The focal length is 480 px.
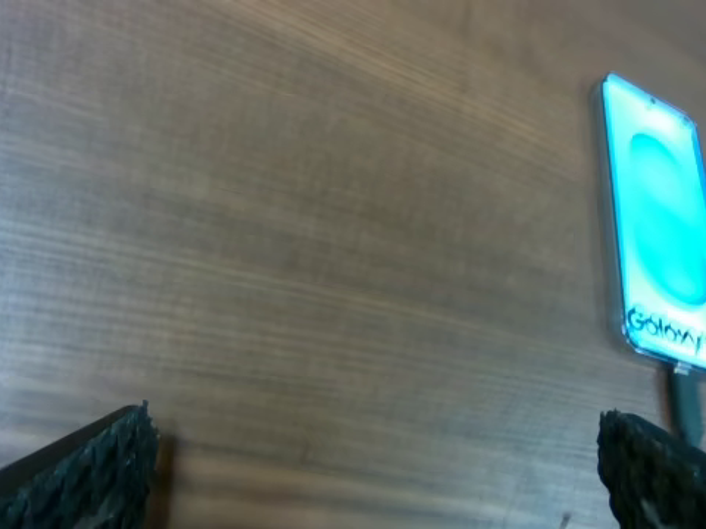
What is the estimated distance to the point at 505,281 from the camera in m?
0.17

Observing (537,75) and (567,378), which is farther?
(537,75)

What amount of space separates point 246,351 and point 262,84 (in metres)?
0.09

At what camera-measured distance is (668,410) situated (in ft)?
0.58

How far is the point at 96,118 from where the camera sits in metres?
0.13

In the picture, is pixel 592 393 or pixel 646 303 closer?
pixel 592 393

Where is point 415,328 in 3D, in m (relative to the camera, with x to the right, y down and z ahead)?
(0.020, 0.020, 0.147)

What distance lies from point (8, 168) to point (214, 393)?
0.07m

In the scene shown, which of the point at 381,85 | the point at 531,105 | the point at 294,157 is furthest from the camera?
the point at 531,105

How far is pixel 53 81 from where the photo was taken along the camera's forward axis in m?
0.13

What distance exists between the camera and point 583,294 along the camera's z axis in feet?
0.59

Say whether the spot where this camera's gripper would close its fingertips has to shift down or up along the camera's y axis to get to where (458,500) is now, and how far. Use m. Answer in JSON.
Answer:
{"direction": "down", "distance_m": 0.033}

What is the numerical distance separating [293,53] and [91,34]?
0.06m

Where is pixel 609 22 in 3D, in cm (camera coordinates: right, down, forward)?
(15.6, -14.7, 27.7)

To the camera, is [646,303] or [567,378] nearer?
[567,378]

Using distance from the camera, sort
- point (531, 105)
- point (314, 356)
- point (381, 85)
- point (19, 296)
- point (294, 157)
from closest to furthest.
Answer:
point (19, 296)
point (314, 356)
point (294, 157)
point (381, 85)
point (531, 105)

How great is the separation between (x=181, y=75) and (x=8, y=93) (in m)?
0.04

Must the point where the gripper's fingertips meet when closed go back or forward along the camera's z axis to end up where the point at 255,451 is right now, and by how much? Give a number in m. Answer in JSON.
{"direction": "forward", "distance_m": 0.023}

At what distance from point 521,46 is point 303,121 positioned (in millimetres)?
134

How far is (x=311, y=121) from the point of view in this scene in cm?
16.0

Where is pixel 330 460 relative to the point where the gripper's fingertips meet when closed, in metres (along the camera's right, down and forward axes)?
(-0.012, 0.017, 0.028)

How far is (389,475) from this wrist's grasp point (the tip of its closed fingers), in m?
0.04

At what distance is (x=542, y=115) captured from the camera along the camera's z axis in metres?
0.21

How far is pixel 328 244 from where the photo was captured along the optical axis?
0.478 feet

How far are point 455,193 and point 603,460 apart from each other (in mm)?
104

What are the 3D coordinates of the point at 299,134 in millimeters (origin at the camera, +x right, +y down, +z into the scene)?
(-17, -42, 156)

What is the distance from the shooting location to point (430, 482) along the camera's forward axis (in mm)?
131
